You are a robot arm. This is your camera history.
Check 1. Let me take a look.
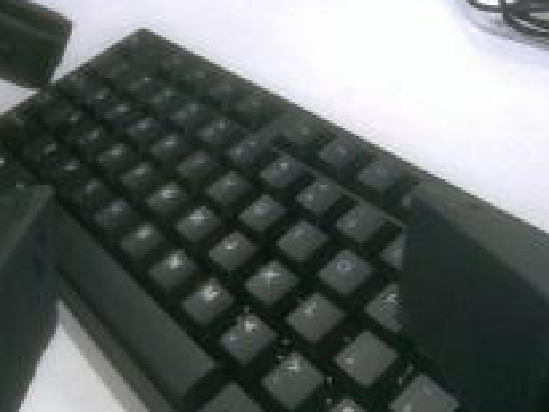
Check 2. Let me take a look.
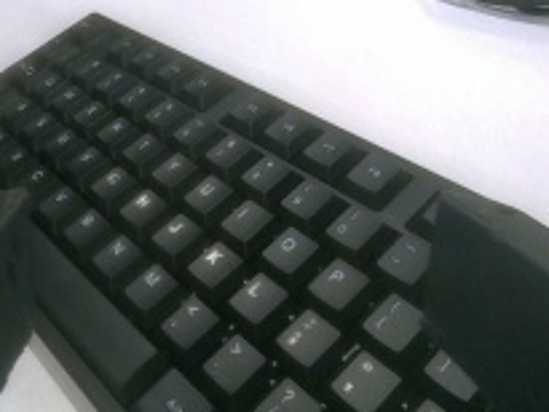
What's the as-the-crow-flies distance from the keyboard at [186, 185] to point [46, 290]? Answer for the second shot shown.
Approx. 6.1 centimetres

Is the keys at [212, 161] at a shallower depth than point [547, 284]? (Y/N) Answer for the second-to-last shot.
N

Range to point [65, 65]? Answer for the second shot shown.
Approx. 27.0 centimetres

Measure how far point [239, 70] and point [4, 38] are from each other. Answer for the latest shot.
Approx. 16.0 centimetres

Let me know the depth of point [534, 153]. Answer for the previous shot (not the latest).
Approx. 25.4 centimetres

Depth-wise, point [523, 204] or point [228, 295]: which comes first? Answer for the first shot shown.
Point [228, 295]

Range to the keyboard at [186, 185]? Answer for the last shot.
Approx. 20.9 centimetres

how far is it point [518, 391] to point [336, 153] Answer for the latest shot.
Approx. 13.1 centimetres

